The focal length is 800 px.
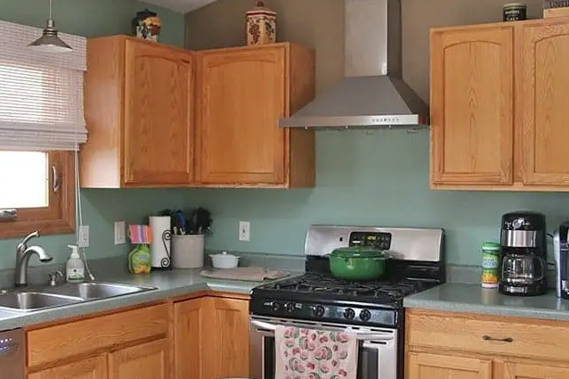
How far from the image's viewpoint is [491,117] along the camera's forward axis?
11.8ft

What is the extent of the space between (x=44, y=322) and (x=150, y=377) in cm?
74

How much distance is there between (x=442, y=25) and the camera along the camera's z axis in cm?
403

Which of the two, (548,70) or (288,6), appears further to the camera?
(288,6)

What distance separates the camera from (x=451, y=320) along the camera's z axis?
11.2 ft

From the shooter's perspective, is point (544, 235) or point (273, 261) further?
point (273, 261)

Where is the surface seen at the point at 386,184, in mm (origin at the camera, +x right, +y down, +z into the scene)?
(536, -28, 4199)

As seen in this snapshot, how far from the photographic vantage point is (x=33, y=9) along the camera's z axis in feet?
12.5

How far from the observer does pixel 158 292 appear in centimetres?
365

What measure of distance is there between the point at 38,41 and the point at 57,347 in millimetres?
1224

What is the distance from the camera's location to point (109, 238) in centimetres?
428

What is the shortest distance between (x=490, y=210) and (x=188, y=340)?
1606mm

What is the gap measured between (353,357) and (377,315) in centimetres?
21

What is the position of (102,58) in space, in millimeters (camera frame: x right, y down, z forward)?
(-891, -641, 3930)

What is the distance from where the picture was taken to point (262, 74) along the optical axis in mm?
4199

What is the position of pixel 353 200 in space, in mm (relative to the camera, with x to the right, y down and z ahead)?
(367, 57, 4297)

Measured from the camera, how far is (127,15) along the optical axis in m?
4.34

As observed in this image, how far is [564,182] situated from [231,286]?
159 centimetres

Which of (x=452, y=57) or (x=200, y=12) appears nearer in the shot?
(x=452, y=57)

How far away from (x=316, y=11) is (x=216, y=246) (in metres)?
1.46

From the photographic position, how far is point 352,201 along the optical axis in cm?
430
